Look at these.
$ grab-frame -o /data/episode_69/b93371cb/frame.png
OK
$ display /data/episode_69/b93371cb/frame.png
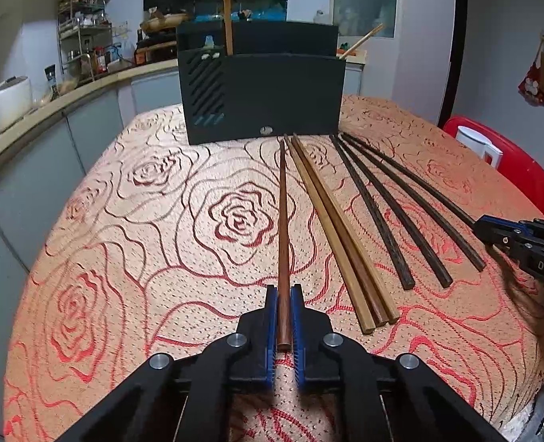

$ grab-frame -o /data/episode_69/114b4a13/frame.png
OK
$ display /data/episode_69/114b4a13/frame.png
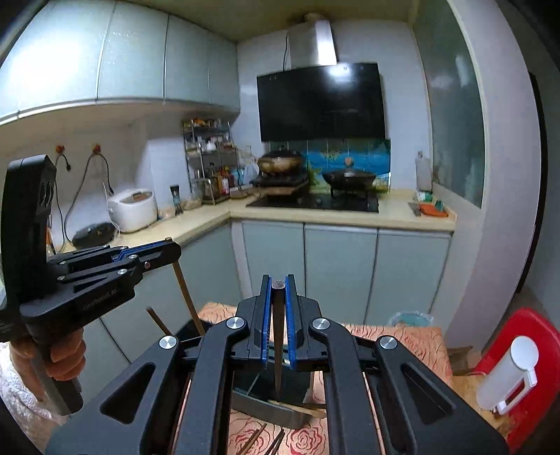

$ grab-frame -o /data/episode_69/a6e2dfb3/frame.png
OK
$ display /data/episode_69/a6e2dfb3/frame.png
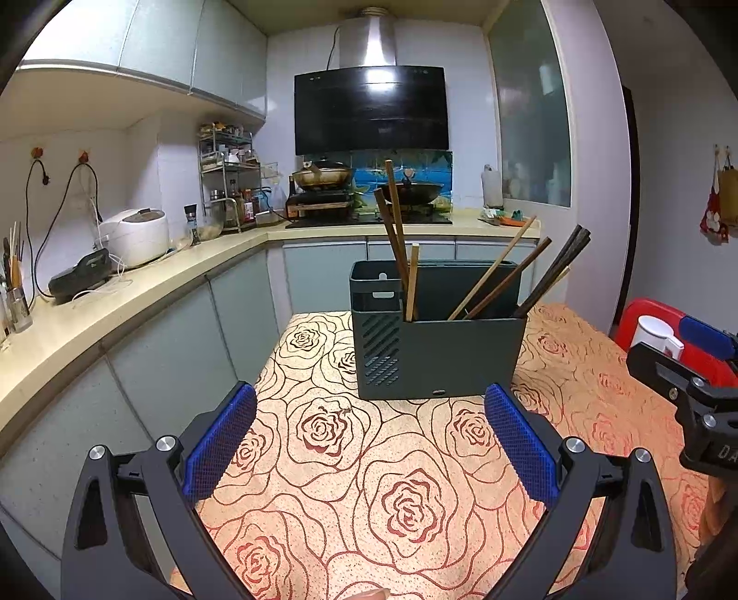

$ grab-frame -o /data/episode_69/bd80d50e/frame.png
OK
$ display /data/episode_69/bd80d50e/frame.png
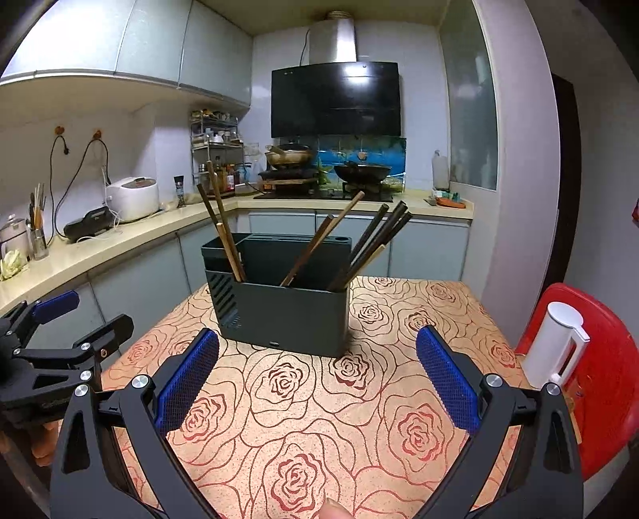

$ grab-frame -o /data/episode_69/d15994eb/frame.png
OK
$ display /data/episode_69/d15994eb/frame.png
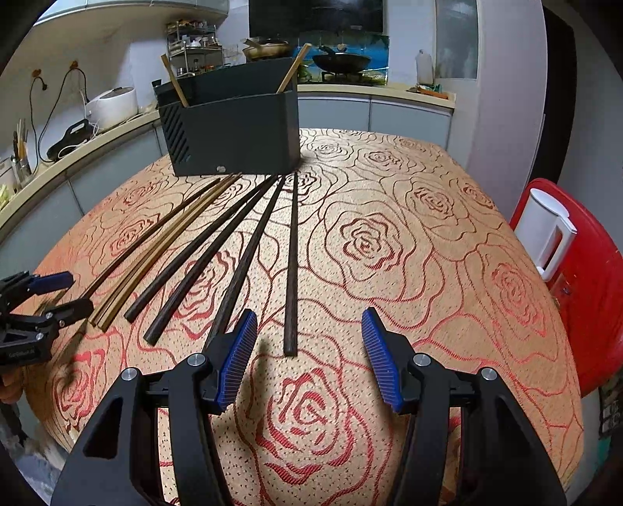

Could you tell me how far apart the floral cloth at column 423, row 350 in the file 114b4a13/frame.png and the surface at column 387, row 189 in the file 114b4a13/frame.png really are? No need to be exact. The distance from the floral cloth at column 423, row 350 in the file 114b4a13/frame.png to the surface at column 387, row 189 in the file 114b4a13/frame.png is 120 cm.
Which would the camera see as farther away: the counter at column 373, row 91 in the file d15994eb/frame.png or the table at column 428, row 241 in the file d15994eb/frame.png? Of the counter at column 373, row 91 in the file d15994eb/frame.png and the table at column 428, row 241 in the file d15994eb/frame.png, the one farther from the camera is the counter.
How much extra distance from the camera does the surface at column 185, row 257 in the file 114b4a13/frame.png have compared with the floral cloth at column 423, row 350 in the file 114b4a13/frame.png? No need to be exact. Measured from the camera, the surface at column 185, row 257 in the file 114b4a13/frame.png sits behind the floral cloth at column 423, row 350 in the file 114b4a13/frame.png by 59 cm.
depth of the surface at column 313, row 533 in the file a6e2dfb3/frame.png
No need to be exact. The surface at column 313, row 533 in the file a6e2dfb3/frame.png has a depth from the camera of 19 cm.
